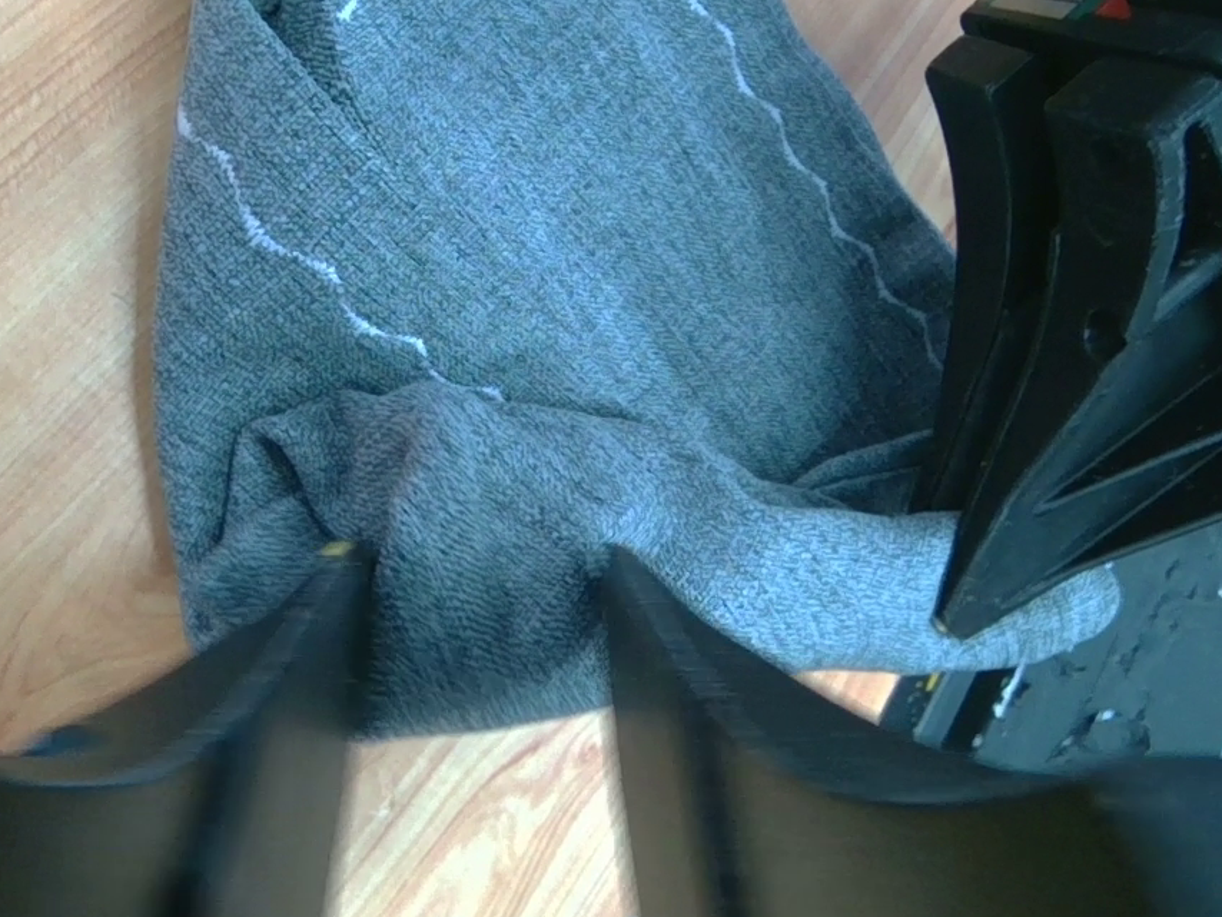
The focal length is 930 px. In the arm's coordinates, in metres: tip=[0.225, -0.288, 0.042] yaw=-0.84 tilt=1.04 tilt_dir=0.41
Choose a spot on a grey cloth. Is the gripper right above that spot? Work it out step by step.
Grey cloth: pixel (555, 286)
Spot straight below the gripper: (485, 573)
Error right in the image: about 0.029 m
Error up in the image: about 0.057 m
Image right, in the arm's axes = (cos(yaw), sin(yaw)) = (cos(-0.84), sin(-0.84)) = (0.667, -0.745)
Image up, in the arm's axes = (-sin(yaw), cos(yaw)) = (0.745, 0.667)
Move = error right * image right + error up * image up = 0.029 * (0.667, -0.745) + 0.057 * (0.745, 0.667) = (0.062, 0.016) m
Goal = tip + move = (0.225, -0.288) + (0.062, 0.016) = (0.287, -0.272) m
Distance to move = sqrt(0.062^2 + 0.016^2) = 0.064 m
Lined up (within 0.02 m)? 0.064 >= 0.02, so no
